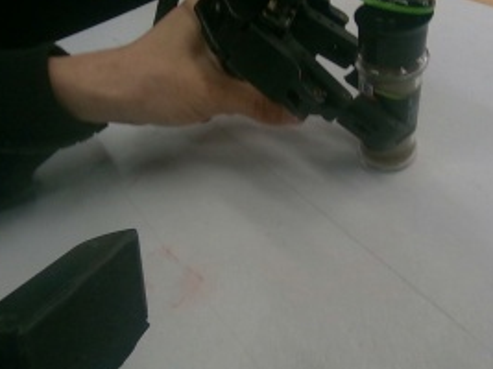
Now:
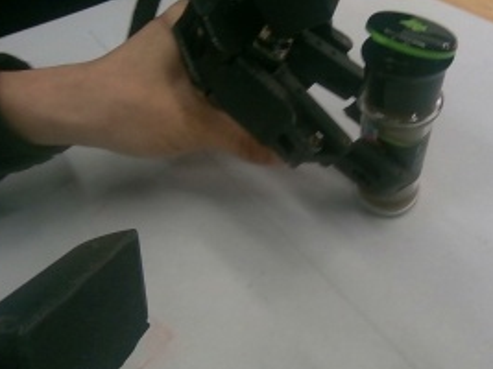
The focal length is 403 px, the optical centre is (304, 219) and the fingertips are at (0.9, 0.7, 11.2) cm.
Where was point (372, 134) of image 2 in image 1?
[369, 90]
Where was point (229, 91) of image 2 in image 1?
[244, 55]
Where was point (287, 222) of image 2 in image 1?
[298, 181]
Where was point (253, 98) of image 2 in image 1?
[265, 59]
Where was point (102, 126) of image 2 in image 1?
[137, 98]
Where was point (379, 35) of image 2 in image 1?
out of view
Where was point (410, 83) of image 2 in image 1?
[398, 38]
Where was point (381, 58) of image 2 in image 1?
[371, 18]
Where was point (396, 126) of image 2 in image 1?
[388, 79]
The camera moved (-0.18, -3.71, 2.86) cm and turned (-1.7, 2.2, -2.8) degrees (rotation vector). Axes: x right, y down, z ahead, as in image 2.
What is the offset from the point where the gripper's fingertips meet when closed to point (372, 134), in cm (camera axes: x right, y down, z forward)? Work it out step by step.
Match in image 1: (369, 90)
Lens distortion: small
Without the rotation = (369, 90) rotated by (1.7, -2.2, 2.8) degrees = (360, 80)
Parallax in y = 80 − 134 = -54 px
Pixels from centre = 80 − 219 = -139 px
Depth = (focal length × move down − pixels from centre × move ahead) / parallax = (403 × (-3.71) − (-139) × 2.86) / (-54) = (-1495.13 − (-397.54)) / (-54) = -1097.59 / (-54) = 20.3 cm
Right of the camera = (x − centre x) × depth / focal length = (372 − 304) × 20.3 / 403 = 3.4 cm
Down from the camera = (y − centre y) × depth / focal length = (134 − 219) × 20.3 / 403 = -4.3 cm
Offset = (right, down, depth) − fingertips = (3.4, -4.3, 20.3) − (0.9, 0.7, 11.2) = (2.5, -5.0, 9.1) cm
Between the fingers? no
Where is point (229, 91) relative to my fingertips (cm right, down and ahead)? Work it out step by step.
Match in image 1: (244, 55)
Lens distortion: small
Without the rotation = (244, 55) rotated by (1.7, -2.2, 2.8) degrees = (236, 37)
Parallax in y = 37 − 91 = -54 px
Pixels from centre = 37 − 219 = -182 px
Depth = (focal length × move down − pixels from centre × move ahead) / parallax = (403 × (-3.71) − (-182) × 2.86) / (-54) = (-1495.13 − (-520.52)) / (-54) = -974.61 / (-54) = 18.0 cm
Right of the camera = (x − centre x) × depth / focal length = (229 − 304) × 18.0 / 403 = -3.3 cm
Down from the camera = (y − centre y) × depth / focal length = (91 − 219) × 18.0 / 403 = -5.7 cm
Offset = (right, down, depth) − fingertips = (-3.3, -5.7, 18.0) − (0.9, 0.7, 11.2) = (-4.2, -6.4, 6.8) cm
Between the fingers? no
